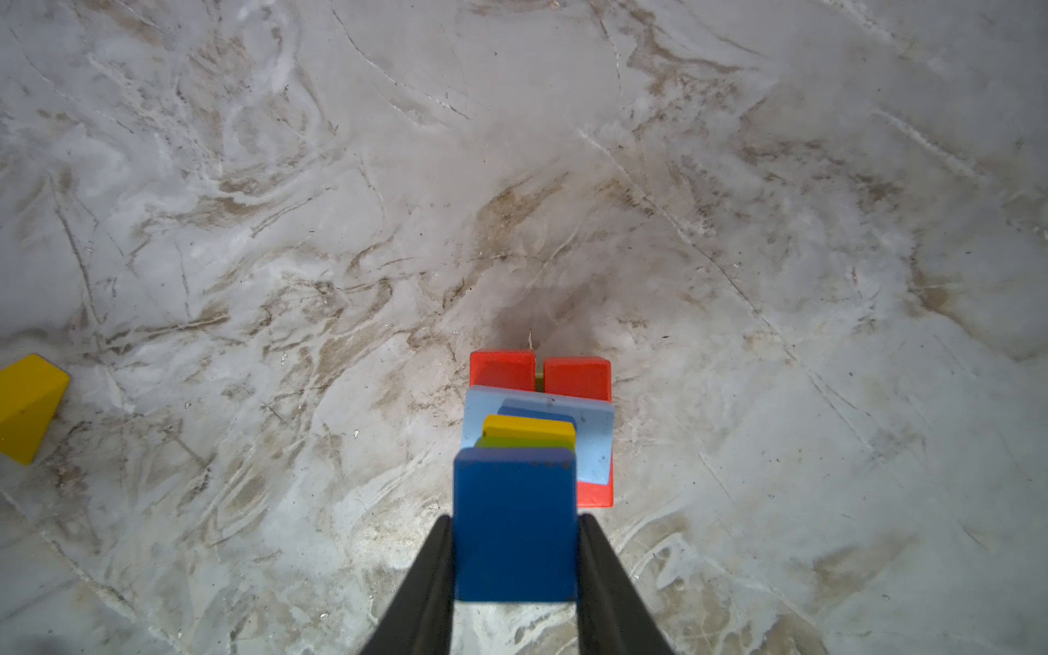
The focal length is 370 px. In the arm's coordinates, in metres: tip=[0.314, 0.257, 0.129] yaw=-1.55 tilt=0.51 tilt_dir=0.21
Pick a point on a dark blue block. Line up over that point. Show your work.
Dark blue block: at (514, 522)
Spot straight below the gripper: (512, 534)
Gap right in the image ≈ 0.001 m
Gap up in the image ≈ 0.006 m
Image right, in the arm's axes = (cos(yaw), sin(yaw)) = (cos(-1.55), sin(-1.55)) = (0.021, -1.000)
Image up, in the arm's axes = (-sin(yaw), cos(yaw)) = (1.000, 0.021)
Move = gap right × image right + gap up × image up = 0.001 × (0.021, -1.000) + 0.006 × (1.000, 0.021) = (0.006, -0.001) m
Goal = tip + move = (0.314, 0.257) + (0.006, -0.001) = (0.320, 0.256) m
Distance to move = √(0.006² + (-0.001)²) = 0.006 m
Lined up before moving (within 0.02 m)? 0.006 < 0.02, so yes
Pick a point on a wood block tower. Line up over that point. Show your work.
Wood block tower: at (539, 432)
Spot straight below the gripper: (512, 534)
Gap right in the image ≈ 0.006 m
Gap up in the image ≈ 0.018 m
Image right, in the arm's axes = (cos(yaw), sin(yaw)) = (cos(-1.55), sin(-1.55)) = (0.021, -1.000)
Image up, in the arm's axes = (-sin(yaw), cos(yaw)) = (1.000, 0.021)
Move = gap right × image right + gap up × image up = 0.006 × (0.021, -1.000) + 0.018 × (1.000, 0.021) = (0.018, -0.006) m
Goal = tip + move = (0.314, 0.257) + (0.018, -0.006) = (0.332, 0.251) m
Distance to move = √(0.018² + (-0.006)²) = 0.019 m
Lined up before moving (within 0.02 m)? 0.019 < 0.02, so yes
